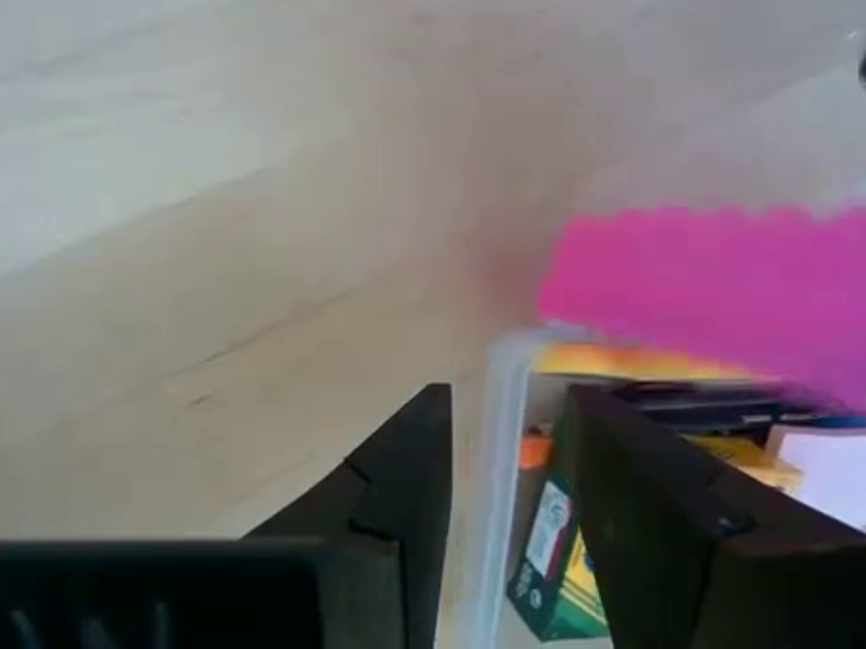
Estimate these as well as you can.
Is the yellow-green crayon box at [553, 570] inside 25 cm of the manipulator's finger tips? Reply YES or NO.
YES
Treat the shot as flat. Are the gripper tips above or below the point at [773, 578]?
above
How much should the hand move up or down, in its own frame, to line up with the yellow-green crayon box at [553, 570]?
down by 11.1 cm
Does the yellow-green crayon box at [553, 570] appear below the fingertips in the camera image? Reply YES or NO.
YES
